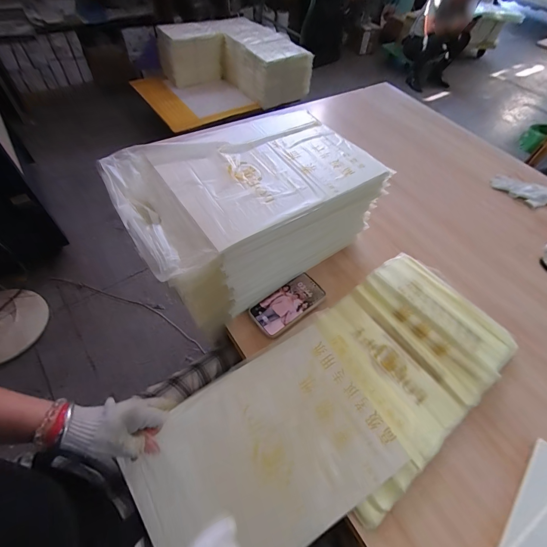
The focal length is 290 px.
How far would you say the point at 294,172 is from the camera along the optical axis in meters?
0.529

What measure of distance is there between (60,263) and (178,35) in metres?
1.832

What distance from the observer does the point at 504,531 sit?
42.7 centimetres

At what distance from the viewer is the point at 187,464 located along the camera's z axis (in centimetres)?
41.3

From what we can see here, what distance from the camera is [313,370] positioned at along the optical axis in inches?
20.08

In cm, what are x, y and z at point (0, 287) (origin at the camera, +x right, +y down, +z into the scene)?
(-129.9, 6.9, 138.5)

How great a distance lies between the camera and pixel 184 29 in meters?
2.020

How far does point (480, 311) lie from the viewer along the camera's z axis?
63.9cm

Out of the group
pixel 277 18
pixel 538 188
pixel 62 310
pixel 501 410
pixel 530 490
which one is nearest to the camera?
pixel 530 490

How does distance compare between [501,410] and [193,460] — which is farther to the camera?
[501,410]

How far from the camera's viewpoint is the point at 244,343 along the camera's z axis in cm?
58.0

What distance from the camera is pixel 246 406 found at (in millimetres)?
456

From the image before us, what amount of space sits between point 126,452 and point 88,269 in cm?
143.1

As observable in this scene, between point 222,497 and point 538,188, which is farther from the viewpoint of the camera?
point 538,188

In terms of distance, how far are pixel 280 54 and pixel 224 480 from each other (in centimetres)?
221.9

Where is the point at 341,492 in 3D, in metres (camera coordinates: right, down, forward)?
(0.100, 0.324, 0.431)

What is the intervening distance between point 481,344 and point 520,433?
0.521ft

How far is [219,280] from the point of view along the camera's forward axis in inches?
19.04

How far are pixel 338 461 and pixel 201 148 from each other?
580 millimetres

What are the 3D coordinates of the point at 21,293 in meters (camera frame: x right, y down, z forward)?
(-1.224, 0.097, 1.412)

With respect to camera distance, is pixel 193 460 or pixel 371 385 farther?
pixel 371 385

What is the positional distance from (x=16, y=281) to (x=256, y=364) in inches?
59.86

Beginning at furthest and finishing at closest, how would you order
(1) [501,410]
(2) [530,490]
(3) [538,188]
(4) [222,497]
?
(3) [538,188]
(1) [501,410]
(2) [530,490]
(4) [222,497]
